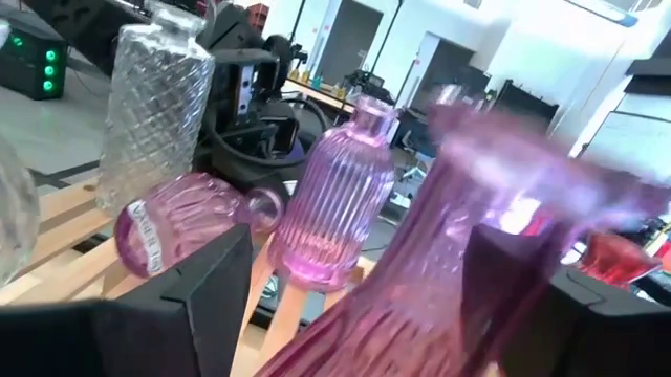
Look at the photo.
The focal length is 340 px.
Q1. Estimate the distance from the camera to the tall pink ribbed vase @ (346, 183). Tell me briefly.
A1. About 211 mm from the camera.

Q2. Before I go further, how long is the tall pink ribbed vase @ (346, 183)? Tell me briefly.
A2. Maybe 132 mm.

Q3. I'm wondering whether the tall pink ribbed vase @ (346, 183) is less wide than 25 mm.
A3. no

